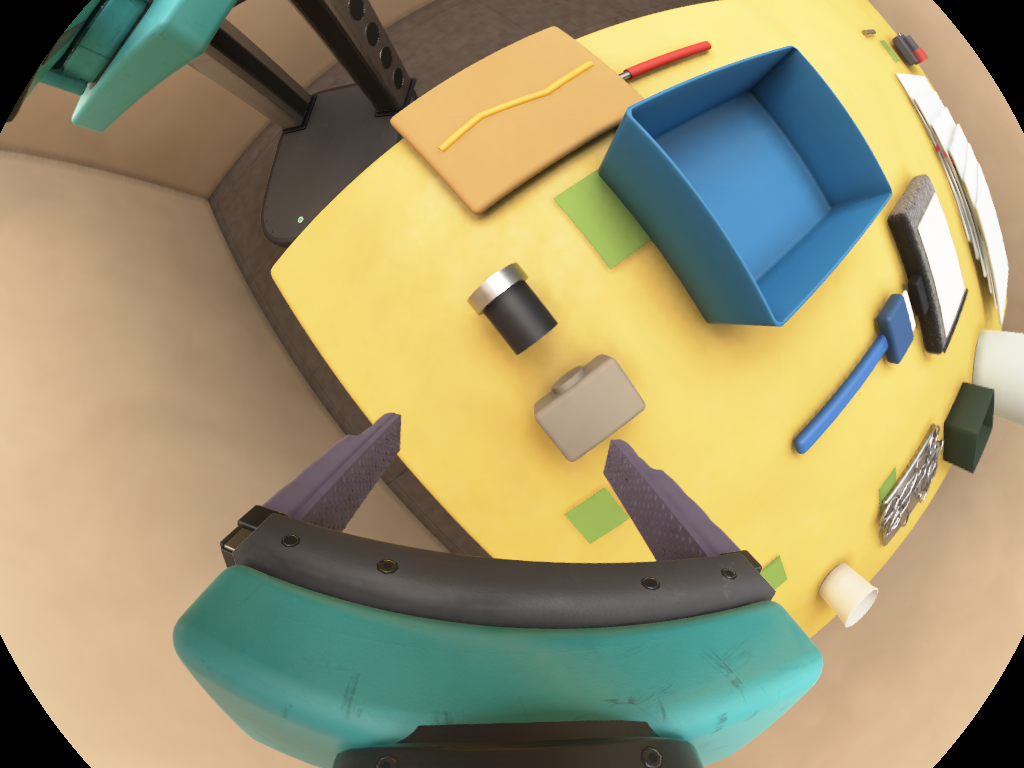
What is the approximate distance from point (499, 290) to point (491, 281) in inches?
0.40

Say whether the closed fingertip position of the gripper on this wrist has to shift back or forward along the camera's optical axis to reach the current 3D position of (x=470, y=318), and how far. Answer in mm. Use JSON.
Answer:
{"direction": "forward", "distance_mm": 158}

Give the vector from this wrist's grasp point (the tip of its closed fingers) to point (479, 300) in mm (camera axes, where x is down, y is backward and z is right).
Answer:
(-108, -79, -23)

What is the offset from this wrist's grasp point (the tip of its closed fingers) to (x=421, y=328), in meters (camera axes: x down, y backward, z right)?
(-0.099, -0.162, -0.096)

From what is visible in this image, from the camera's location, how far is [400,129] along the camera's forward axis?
30.6 centimetres

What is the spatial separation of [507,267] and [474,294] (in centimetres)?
3.6

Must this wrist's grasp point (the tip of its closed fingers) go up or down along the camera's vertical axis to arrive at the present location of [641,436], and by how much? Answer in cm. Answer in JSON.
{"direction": "down", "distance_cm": 2.3}

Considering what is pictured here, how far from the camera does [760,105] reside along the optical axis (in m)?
0.283

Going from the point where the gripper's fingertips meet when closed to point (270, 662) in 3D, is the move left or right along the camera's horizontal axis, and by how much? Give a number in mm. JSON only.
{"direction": "left", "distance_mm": 33}

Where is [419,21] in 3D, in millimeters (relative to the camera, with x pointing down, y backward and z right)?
(-1573, -850, -401)

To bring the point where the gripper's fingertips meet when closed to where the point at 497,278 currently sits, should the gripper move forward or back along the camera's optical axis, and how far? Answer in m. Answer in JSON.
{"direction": "forward", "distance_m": 0.069}

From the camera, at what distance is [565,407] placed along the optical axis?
299 mm

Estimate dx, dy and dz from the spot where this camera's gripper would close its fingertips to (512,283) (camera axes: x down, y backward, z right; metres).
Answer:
(-0.121, -0.072, 0.005)

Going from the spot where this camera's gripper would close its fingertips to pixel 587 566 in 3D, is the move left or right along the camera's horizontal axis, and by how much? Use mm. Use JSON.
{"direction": "right", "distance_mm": 22}

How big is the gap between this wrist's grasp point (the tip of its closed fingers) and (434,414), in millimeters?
197

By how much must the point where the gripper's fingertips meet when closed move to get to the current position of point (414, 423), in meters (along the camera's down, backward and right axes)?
(0.008, -0.181, -0.109)

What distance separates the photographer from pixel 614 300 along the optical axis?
353 millimetres

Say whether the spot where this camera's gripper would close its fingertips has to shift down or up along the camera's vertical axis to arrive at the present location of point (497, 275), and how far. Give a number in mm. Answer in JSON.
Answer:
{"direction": "up", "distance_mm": 127}

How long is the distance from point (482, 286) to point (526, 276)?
0.041 metres

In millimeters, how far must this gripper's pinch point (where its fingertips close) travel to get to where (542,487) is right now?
210
